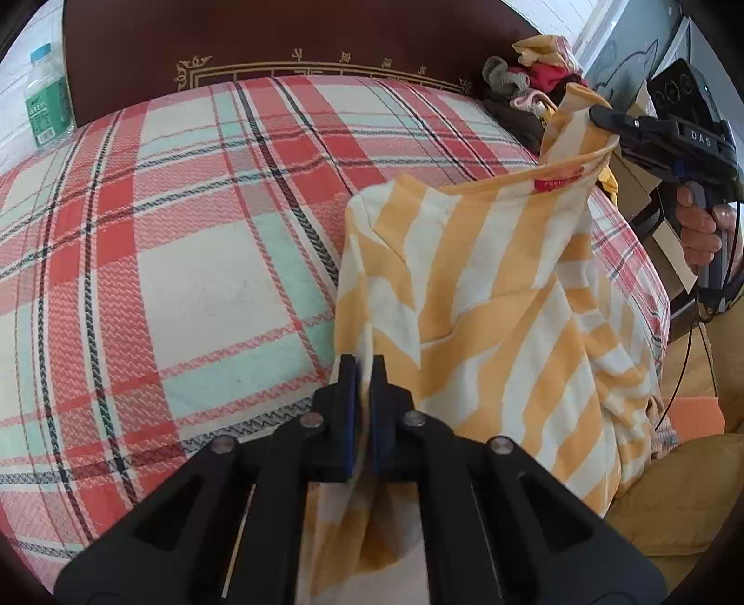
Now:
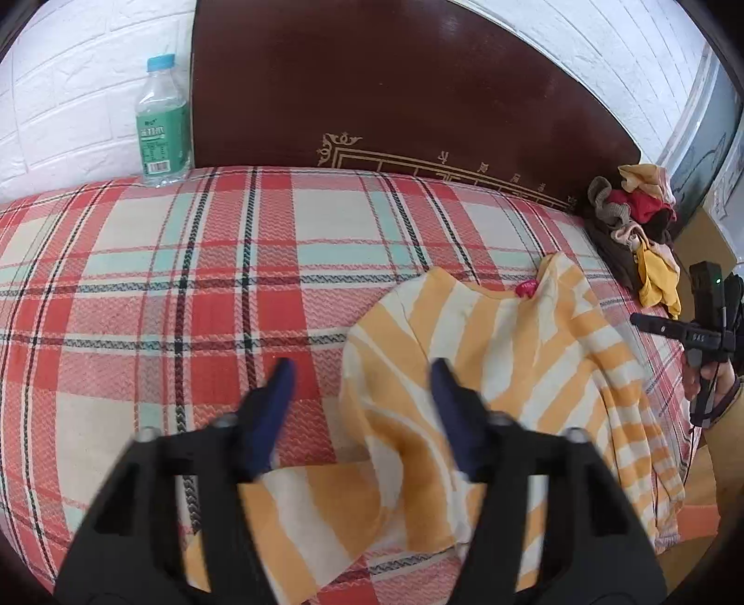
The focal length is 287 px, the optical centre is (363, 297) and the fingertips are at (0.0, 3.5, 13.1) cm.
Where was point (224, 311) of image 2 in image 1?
[72, 260]
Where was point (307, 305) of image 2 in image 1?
[139, 234]
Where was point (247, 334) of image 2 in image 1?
[86, 278]
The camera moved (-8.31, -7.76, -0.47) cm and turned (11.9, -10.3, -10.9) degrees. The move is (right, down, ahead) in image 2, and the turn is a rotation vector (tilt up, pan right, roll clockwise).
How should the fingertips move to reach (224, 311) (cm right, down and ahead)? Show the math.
Match in image 1: (72, 260)
Lens distortion: too large to triangulate
Depth by eye ≈ 18.5 cm
Right of the camera ≈ -9.8 cm
Down from the camera ≈ 1.0 cm
Offset = (right, down, depth) - fingertips = (-9.8, 1.0, 18.5) - (0.0, 3.5, 13.1) = (-9.8, -2.5, 5.4) cm
Between the fingers? no
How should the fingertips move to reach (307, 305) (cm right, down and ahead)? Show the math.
Match in image 1: (139, 234)
Lens distortion: too large to triangulate
Depth by eye ≈ 20.4 cm
Right of the camera = (x - centre x) × depth / focal length = (307 - 363) × 20.4 / 287 = -4.0 cm
Down from the camera = (y - centre y) × depth / focal length = (305 - 297) × 20.4 / 287 = 0.6 cm
Offset = (right, down, depth) - fingertips = (-4.0, 0.6, 20.4) - (0.0, 3.5, 13.1) = (-4.0, -2.9, 7.3) cm
Between the fingers? no
